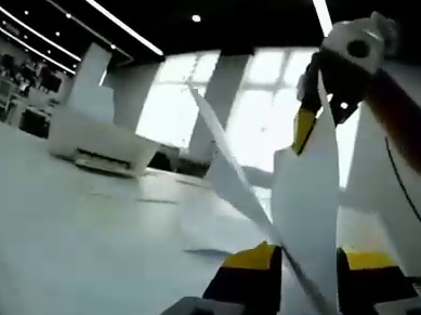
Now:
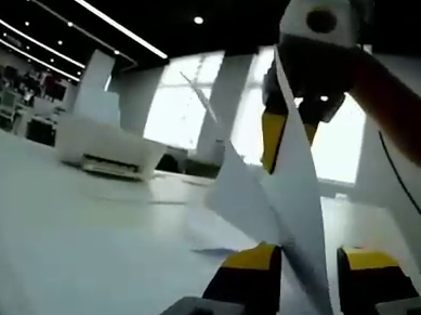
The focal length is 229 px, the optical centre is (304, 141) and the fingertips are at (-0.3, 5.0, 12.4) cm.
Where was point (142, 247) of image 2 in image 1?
[132, 244]
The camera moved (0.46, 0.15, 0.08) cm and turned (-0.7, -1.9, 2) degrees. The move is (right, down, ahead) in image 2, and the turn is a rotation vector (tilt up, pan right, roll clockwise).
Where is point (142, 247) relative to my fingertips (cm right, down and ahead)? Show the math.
In image 1: (132, 244)
Lens distortion: too large to triangulate
Estimated depth ~ 21.7 cm
Right of the camera ~ -21.1 cm
Down from the camera ~ 13.7 cm
From the fingertips = (right, down, depth) - fingertips = (-21.1, 13.7, 21.7) - (-0.3, 5.0, 12.4) = (-20.8, 8.7, 9.3) cm
Would the fingertips close on that exact spot? no
